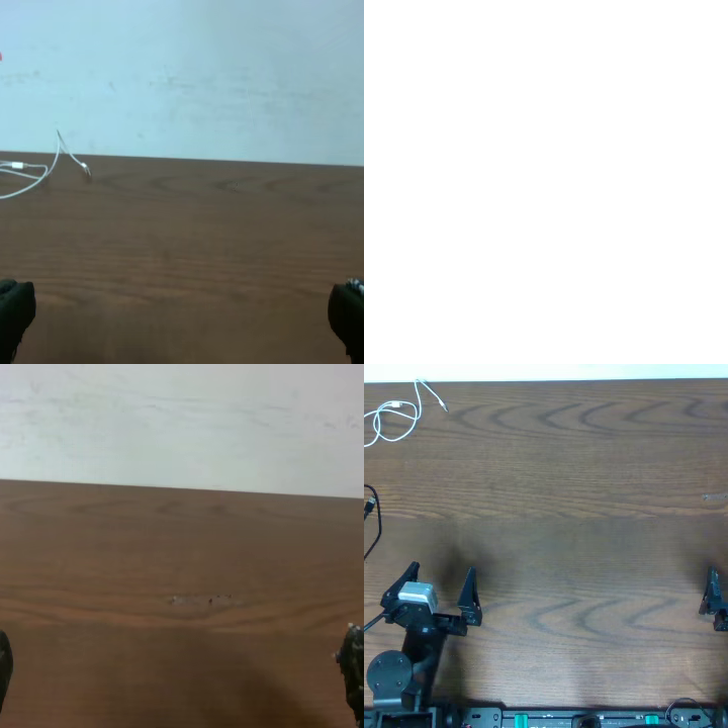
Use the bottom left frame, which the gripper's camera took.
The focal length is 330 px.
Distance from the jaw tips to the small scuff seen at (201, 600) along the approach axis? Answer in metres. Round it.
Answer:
0.23 m
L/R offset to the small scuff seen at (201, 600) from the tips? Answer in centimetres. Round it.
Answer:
right by 3 cm
